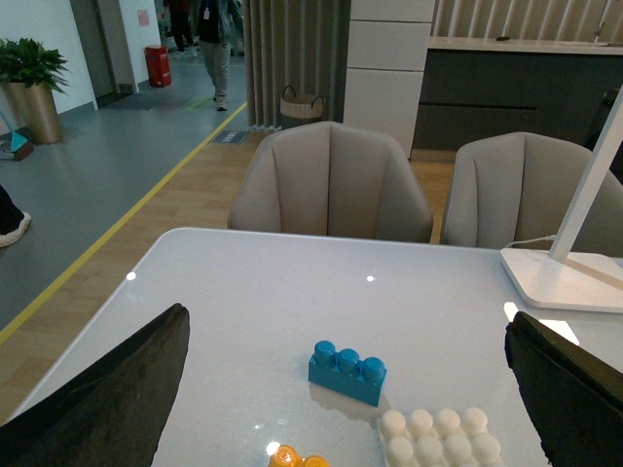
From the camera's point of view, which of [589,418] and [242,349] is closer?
[589,418]

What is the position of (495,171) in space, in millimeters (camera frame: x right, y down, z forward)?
(433, -158, 903)

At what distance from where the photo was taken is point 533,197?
913mm

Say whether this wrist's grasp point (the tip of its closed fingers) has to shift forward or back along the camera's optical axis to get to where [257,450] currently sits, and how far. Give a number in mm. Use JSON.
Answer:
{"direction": "forward", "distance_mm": 328}

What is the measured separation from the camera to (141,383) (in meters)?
0.077

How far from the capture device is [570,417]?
0.077 m

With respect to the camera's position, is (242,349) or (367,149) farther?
(367,149)

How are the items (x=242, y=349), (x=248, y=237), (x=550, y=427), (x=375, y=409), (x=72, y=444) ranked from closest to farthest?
1. (x=72, y=444)
2. (x=550, y=427)
3. (x=375, y=409)
4. (x=242, y=349)
5. (x=248, y=237)

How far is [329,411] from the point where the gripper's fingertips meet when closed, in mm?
419

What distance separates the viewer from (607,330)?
616mm

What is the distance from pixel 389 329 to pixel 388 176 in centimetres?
41.3

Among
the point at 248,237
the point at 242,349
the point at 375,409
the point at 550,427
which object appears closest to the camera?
the point at 550,427

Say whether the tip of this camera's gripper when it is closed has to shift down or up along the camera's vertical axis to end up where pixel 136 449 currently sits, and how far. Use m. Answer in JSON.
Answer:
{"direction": "down", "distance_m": 0.021}

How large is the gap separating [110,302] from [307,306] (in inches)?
12.94

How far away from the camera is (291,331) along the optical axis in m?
0.595

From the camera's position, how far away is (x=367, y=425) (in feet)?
1.505

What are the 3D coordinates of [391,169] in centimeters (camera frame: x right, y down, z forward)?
(18.6, -15.9, 88.9)

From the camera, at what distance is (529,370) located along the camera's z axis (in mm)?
90

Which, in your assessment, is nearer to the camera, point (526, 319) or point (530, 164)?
point (526, 319)

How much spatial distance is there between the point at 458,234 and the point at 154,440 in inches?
34.88

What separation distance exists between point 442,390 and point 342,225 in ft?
1.741

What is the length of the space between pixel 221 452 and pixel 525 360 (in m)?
0.422

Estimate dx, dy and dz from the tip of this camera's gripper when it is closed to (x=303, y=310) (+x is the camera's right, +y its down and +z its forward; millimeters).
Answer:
(-21, 96, 537)

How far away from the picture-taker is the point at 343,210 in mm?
952

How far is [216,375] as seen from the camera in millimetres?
519

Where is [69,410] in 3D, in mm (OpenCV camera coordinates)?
(-40, 28, 64)

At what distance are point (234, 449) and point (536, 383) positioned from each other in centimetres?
42.0
